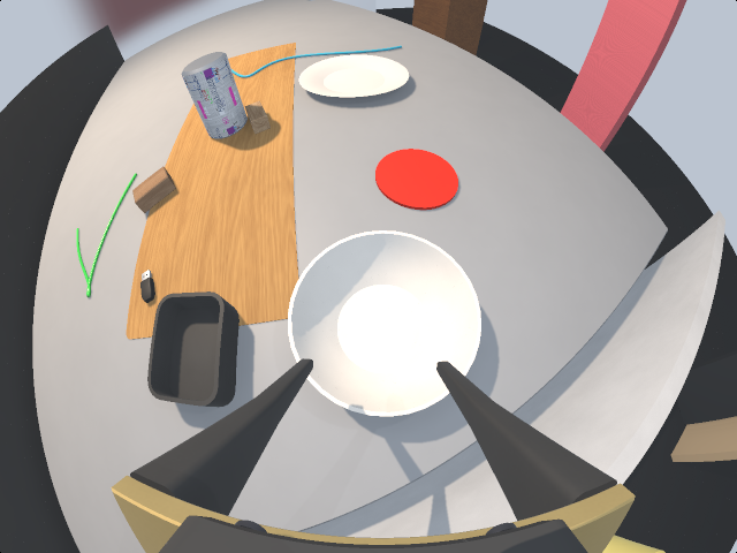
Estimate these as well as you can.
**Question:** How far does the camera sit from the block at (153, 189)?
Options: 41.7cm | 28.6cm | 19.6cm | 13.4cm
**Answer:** 28.6cm

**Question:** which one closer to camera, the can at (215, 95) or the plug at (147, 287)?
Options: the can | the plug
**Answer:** the plug

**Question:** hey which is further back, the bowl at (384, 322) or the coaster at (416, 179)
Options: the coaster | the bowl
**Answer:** the coaster

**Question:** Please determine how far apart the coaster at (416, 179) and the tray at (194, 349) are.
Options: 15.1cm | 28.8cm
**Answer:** 28.8cm

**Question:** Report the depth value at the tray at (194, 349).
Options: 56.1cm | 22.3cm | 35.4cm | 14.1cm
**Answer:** 22.3cm

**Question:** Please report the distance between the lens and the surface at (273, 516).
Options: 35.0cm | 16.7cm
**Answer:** 16.7cm

